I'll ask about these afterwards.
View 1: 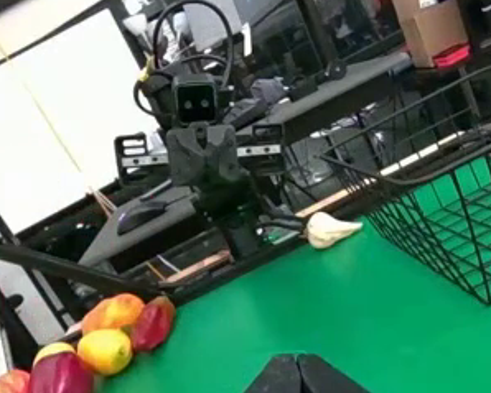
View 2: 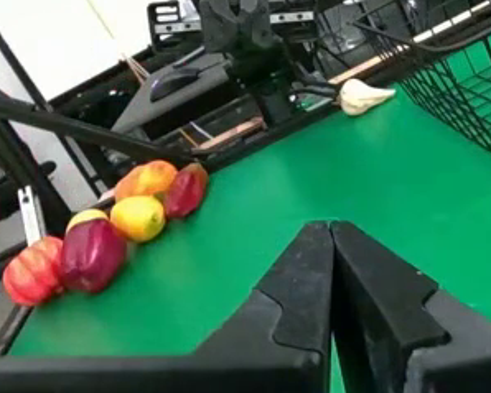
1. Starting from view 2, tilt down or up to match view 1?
up
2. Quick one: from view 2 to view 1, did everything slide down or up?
down
